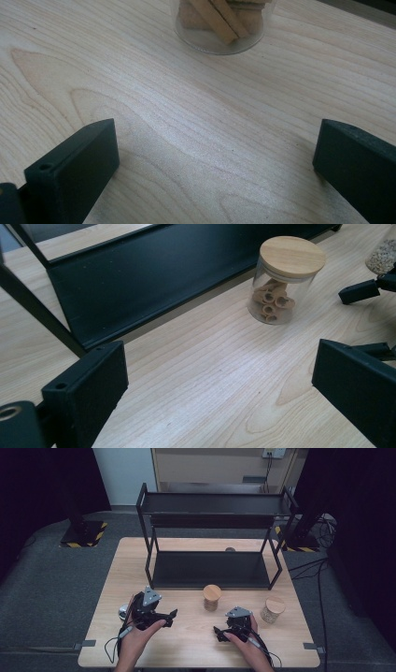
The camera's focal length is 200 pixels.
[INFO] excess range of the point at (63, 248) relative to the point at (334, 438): 0.174 meters
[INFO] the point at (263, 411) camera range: 0.193 meters
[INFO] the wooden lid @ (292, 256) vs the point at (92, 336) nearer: the wooden lid @ (292, 256)
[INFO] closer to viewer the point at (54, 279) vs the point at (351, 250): the point at (54, 279)
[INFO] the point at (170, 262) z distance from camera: 0.310 meters
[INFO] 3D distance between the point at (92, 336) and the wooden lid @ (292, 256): 0.230 meters
